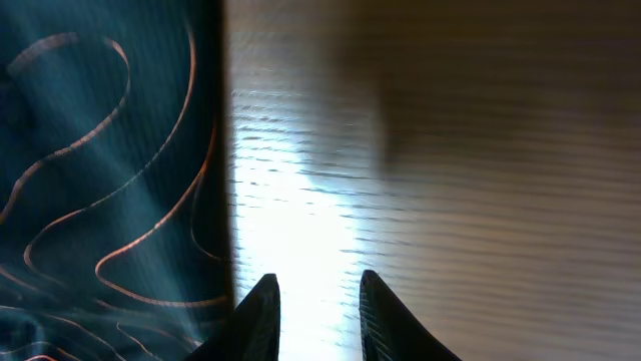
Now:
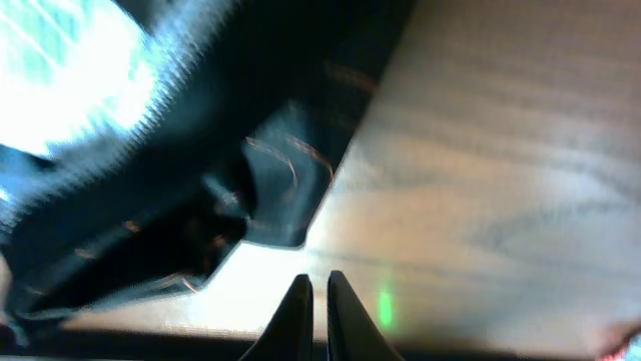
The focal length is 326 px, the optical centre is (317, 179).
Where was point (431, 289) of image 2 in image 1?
out of view
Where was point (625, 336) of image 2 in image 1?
out of view
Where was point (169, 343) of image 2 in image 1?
out of view
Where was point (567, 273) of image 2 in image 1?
out of view
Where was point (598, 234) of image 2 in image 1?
out of view
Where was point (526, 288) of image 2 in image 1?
out of view
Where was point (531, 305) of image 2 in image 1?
out of view
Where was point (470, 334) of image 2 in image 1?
out of view
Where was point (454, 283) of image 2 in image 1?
out of view
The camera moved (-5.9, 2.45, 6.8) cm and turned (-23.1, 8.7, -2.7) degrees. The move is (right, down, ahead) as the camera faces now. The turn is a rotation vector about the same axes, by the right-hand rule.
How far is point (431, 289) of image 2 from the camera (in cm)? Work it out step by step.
In image 1: out of view, so can't triangulate
Estimated depth ≈ 18.4 cm
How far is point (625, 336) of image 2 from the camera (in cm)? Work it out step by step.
In image 1: out of view, so can't triangulate
Estimated depth ≈ 23.8 cm
